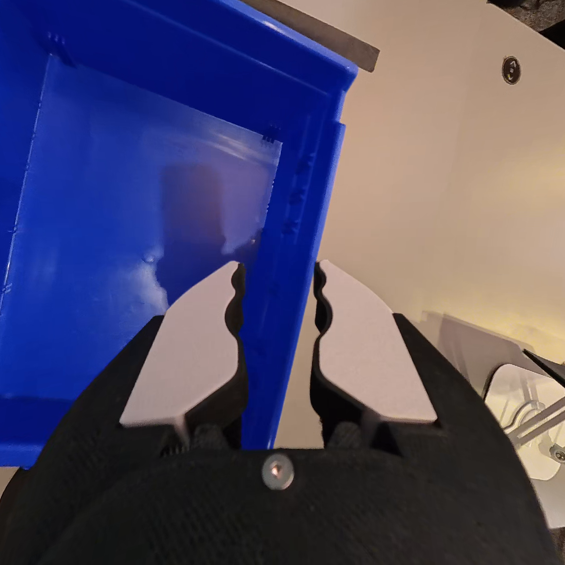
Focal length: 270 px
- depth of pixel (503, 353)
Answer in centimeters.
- 42.0 centimeters
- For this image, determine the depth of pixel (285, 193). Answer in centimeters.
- 22.4 centimeters
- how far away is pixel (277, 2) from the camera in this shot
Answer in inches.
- 9.5 inches
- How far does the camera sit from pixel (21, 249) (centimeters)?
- 20.5 centimeters
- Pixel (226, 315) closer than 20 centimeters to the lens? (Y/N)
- Y
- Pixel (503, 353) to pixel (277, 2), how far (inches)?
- 20.7 inches
